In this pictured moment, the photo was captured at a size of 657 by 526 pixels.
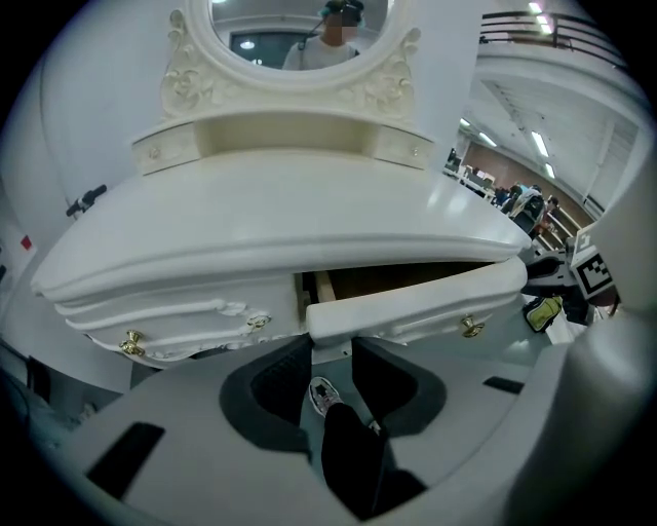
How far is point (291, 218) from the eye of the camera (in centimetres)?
9.8

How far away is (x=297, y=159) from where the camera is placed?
0.719ft

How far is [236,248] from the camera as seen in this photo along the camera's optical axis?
0.08 m

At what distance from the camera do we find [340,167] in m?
0.20

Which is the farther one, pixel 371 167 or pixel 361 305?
pixel 371 167

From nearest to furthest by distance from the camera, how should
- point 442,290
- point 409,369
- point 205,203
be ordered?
point 409,369
point 442,290
point 205,203

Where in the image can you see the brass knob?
(471, 327)

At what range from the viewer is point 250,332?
0.496 feet

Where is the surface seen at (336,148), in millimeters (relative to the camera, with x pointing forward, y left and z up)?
(323, -13, 268)

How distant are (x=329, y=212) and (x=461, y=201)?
0.774ft

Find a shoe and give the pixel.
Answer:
[322,396]

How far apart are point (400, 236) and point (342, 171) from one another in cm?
14.5

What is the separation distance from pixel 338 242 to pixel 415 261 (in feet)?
0.21

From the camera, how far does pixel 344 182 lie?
0.520ft

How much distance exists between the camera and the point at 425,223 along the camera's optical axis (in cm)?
11.4

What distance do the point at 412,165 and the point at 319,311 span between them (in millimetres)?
412

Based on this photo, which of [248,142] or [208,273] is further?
[248,142]

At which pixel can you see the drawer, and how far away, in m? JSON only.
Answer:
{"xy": [411, 301], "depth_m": 0.096}

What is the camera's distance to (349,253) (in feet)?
0.30

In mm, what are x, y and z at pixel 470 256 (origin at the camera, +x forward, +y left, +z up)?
(121, -136, 4)
